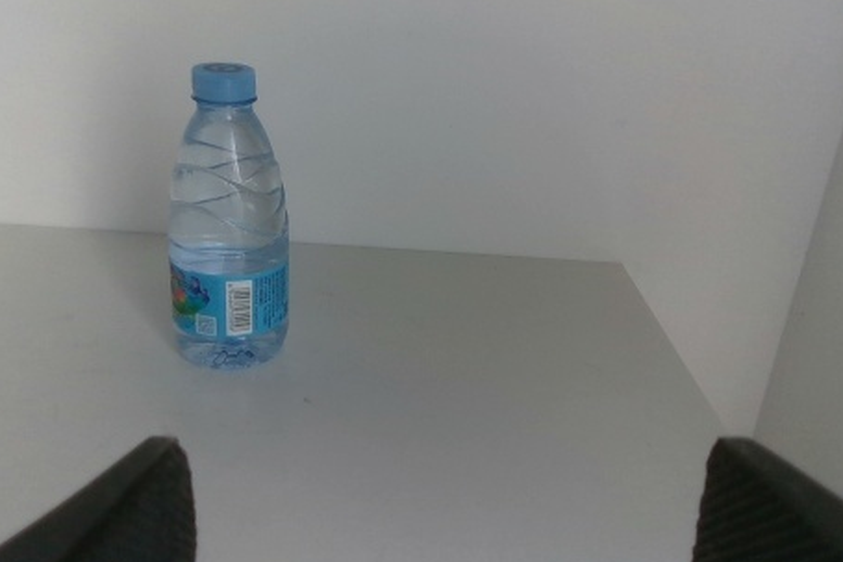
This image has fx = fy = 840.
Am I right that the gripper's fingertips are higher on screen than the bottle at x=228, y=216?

No

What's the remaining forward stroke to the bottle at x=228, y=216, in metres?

Around 0.340 m

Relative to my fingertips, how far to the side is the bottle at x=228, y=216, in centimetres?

Left 10.6 cm

